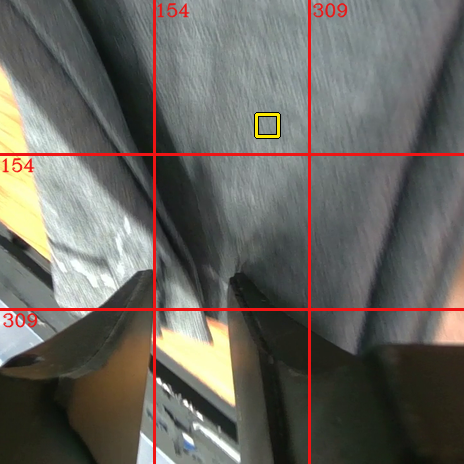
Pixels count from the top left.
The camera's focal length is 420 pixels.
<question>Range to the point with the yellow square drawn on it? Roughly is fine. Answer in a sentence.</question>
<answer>The depth of the point with the yellow square drawn on it is 11 cm.</answer>
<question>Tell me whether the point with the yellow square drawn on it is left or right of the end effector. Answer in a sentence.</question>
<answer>From the hand's current position, the point with the yellow square drawn on it is to the right.</answer>
